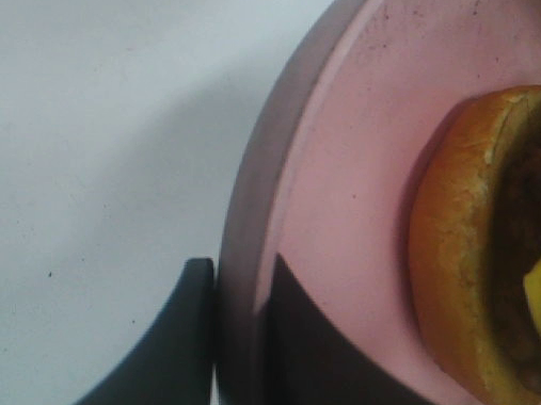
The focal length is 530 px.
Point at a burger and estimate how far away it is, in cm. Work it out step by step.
Pixel: (486, 224)
Endpoints: (485, 95), (485, 403)
Size in the image = 403 - 95 = 308 px
Actual size ≈ 8.9 cm
Depth = focal length × actual size / size in the image = 530 × 8.9 / 308 = 15.3 cm
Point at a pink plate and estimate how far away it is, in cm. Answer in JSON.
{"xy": [455, 20], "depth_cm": 15.9}
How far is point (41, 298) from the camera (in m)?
0.265
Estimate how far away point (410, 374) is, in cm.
16.3
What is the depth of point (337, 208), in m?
0.148
